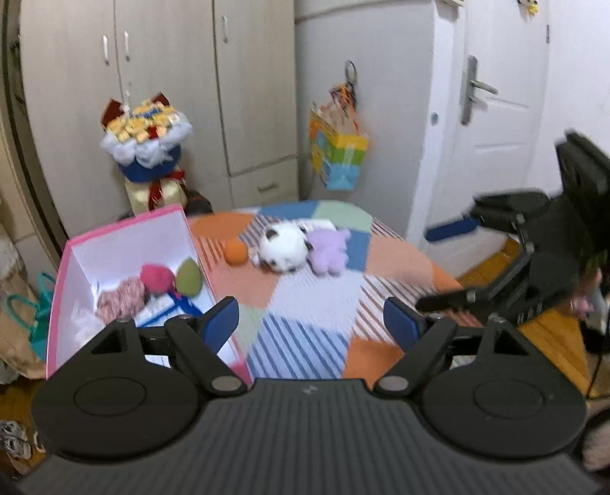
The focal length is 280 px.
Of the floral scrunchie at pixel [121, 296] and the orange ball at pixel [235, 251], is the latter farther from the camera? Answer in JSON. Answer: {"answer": true}
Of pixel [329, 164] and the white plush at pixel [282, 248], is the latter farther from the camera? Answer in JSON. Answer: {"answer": false}
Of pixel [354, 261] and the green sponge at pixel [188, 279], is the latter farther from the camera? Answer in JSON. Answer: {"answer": false}
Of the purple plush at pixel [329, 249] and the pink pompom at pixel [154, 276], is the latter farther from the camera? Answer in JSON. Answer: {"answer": false}
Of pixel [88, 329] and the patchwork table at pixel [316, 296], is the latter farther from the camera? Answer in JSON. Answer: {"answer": true}
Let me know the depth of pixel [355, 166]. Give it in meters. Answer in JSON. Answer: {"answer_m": 0.889}
